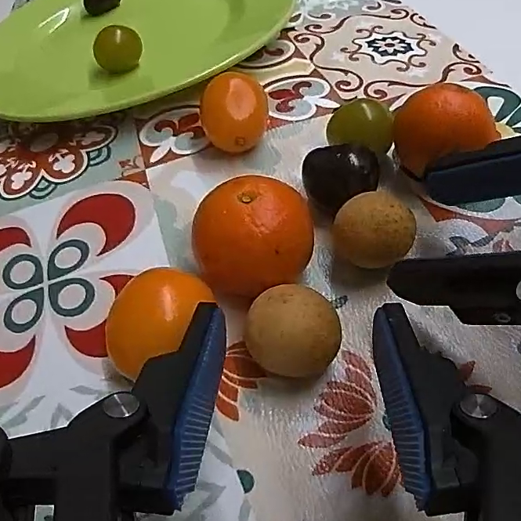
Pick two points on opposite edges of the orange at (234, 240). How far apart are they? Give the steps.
True span ≈ 3.8 cm
Endpoints: (194, 254), (310, 215)
Span in the image = √((310 − 194)² + (254 − 215)²) = 122 px
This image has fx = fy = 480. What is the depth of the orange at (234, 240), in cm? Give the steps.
Depth = focal length × true span ÷ span in the image = 480 × 3.8 ÷ 122 = 15.0 cm
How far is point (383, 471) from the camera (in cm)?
11.8
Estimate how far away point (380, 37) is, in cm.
28.1
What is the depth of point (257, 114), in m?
0.20
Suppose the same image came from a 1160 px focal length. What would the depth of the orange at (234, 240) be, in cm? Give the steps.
Depth = focal length × true span ÷ span in the image = 1160 × 3.8 ÷ 122 = 36.1 cm
